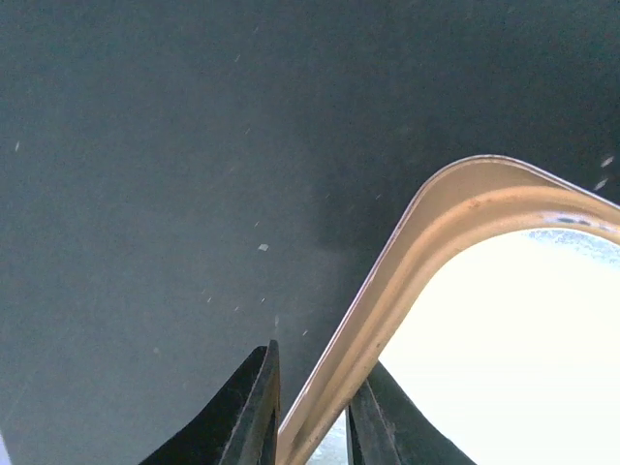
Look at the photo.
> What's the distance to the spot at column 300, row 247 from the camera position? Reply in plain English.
From the viewpoint of this photo, the spot at column 300, row 247 is 12.6 cm away.
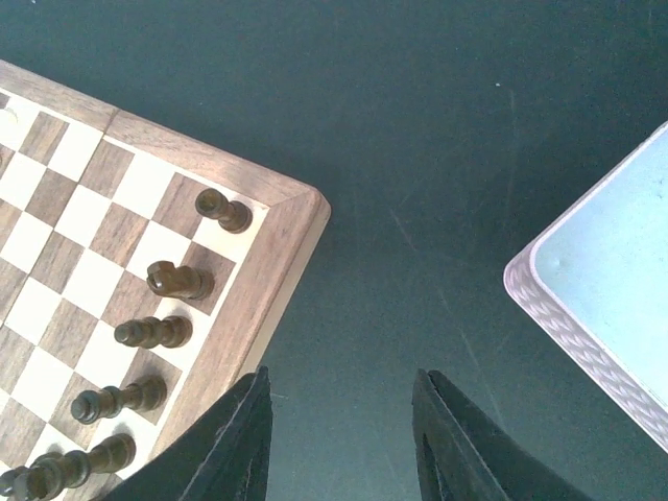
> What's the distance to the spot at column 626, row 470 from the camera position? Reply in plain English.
From the viewpoint of this photo, the spot at column 626, row 470 is 17.7 cm away.
